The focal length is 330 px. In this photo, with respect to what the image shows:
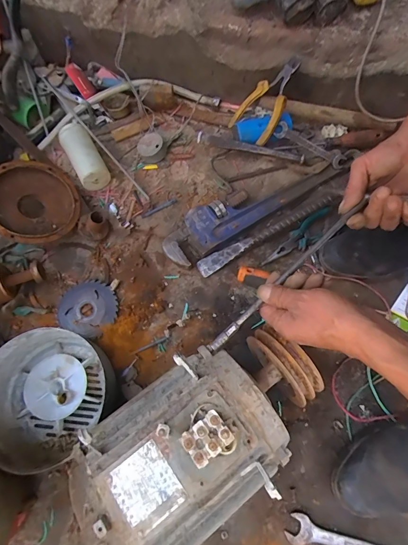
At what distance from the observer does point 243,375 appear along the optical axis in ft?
1.16

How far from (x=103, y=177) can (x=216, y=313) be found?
0.33 m

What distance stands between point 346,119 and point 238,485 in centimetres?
64.4

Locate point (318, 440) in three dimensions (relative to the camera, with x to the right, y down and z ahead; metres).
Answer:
(0.167, 0.246, 0.478)

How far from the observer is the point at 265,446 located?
33.8 centimetres

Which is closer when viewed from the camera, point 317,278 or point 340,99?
point 317,278

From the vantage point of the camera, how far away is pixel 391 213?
38.0cm

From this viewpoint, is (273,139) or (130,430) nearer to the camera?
(130,430)

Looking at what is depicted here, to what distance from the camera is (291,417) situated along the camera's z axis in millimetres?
488

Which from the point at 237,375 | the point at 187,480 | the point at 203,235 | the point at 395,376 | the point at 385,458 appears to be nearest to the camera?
the point at 395,376

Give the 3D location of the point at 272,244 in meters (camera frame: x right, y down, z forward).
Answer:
(0.122, -0.050, 0.585)

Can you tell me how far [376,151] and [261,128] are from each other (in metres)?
0.27

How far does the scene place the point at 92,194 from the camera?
2.059ft

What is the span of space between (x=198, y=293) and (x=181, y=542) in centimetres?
32.9

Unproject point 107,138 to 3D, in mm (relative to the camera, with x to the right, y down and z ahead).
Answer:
(-199, -276, 674)

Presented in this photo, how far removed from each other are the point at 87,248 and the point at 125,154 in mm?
214

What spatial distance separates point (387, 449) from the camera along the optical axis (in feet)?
1.41

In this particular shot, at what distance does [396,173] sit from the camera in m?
0.41

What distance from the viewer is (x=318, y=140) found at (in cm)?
65.3

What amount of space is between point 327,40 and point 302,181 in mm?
240

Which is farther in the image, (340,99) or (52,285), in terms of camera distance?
(340,99)

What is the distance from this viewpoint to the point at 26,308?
1.767 ft

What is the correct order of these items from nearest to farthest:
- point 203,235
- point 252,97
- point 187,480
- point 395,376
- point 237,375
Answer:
point 395,376 < point 187,480 < point 237,375 < point 203,235 < point 252,97
